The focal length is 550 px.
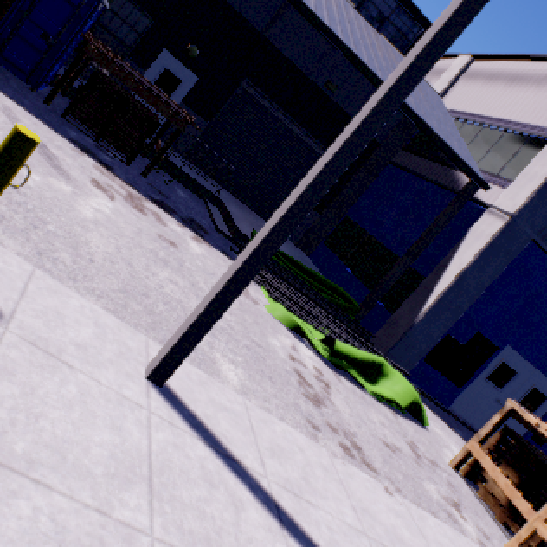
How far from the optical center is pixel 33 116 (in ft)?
34.5

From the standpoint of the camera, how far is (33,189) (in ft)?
23.7

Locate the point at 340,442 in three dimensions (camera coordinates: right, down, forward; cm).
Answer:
(89, 226, 777)

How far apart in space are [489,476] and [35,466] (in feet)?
32.1

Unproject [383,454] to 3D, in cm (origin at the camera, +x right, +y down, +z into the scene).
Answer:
(165, 271, 873)

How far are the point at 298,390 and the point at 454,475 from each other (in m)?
4.46

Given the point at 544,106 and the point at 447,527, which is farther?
the point at 544,106

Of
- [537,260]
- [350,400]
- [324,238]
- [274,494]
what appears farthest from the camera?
[324,238]

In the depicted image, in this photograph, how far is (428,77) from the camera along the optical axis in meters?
23.2

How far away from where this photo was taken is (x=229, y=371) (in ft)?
22.8

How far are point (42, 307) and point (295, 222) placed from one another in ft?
7.42

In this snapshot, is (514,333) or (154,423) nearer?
(154,423)

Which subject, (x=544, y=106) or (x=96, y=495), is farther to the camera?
(x=544, y=106)

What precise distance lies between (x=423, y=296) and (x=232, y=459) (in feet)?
37.1

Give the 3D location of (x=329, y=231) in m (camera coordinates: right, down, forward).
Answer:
(2.14, -1.72, 21.48)

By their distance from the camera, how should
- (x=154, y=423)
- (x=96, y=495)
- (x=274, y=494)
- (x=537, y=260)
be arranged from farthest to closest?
(x=537, y=260) → (x=274, y=494) → (x=154, y=423) → (x=96, y=495)

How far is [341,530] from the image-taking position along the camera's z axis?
531 cm

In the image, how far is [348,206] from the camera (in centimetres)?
2126

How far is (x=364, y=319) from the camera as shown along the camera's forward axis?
17.1 meters

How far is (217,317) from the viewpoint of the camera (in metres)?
4.86

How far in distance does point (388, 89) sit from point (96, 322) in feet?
10.8

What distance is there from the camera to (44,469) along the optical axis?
3208 mm

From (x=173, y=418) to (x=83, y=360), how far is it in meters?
0.91
